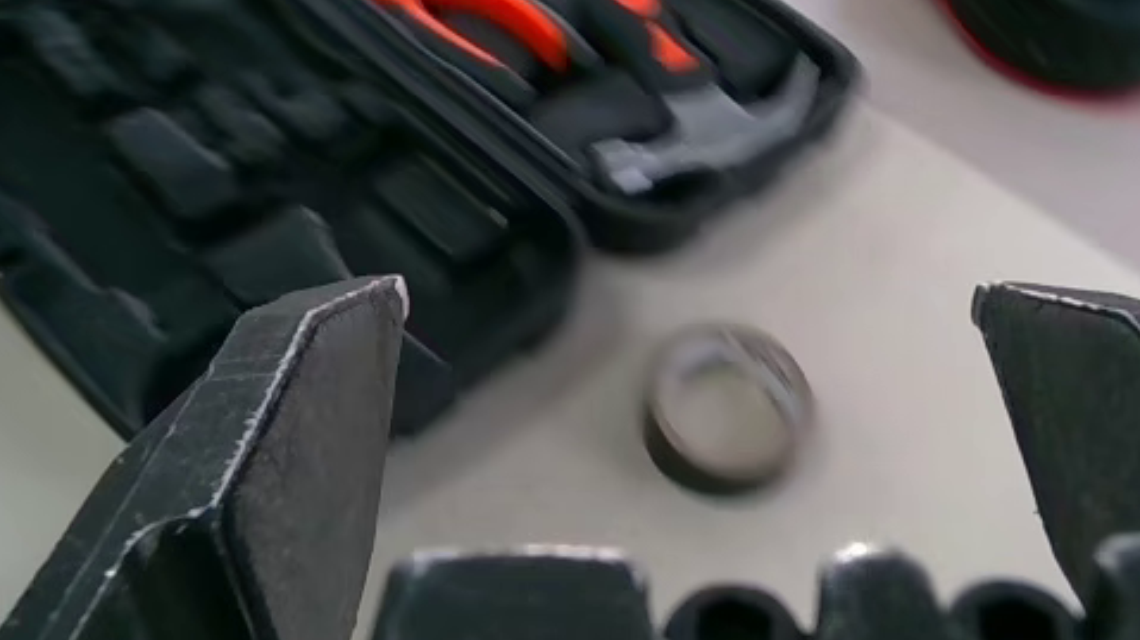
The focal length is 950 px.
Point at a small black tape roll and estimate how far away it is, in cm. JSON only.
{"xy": [727, 405], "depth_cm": 26.3}
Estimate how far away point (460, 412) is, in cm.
25.8
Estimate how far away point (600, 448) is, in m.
0.255
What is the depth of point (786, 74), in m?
0.364
